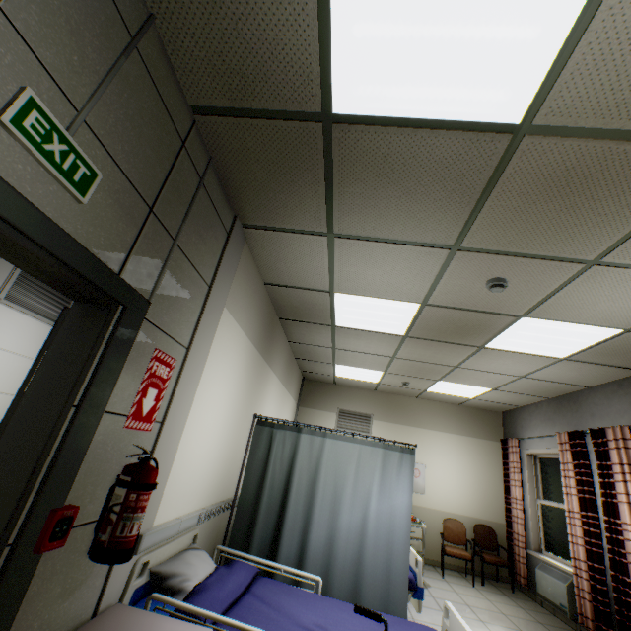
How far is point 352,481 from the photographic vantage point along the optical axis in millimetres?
3322

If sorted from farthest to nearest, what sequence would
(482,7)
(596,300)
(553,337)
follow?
1. (553,337)
2. (596,300)
3. (482,7)

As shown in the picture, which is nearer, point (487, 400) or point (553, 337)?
point (553, 337)

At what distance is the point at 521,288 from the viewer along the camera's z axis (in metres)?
2.84

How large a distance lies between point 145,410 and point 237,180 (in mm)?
1634

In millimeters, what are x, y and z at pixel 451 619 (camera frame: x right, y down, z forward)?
(961, 2156, 2236)

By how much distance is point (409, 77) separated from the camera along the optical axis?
4.86 ft

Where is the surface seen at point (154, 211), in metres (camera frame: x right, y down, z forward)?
(-0.84, -0.54, 1.64)

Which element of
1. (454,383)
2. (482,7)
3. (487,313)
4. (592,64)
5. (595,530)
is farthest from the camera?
(454,383)

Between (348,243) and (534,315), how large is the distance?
213 cm

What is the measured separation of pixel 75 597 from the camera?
147 cm

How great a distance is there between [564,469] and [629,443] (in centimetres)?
132

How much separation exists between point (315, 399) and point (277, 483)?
14.8 feet

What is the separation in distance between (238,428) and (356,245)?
2.33 meters

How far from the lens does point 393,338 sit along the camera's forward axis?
4.48 metres

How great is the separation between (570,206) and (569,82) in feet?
2.70

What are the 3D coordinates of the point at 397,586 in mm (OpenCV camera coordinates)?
(768, 2525, 2943)

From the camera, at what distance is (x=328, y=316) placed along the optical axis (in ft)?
13.8

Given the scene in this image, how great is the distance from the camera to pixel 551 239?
2.24 meters

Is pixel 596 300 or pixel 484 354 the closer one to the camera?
pixel 596 300

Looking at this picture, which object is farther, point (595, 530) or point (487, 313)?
point (595, 530)

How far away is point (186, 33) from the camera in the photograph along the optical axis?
1479 millimetres

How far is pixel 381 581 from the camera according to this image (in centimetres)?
299
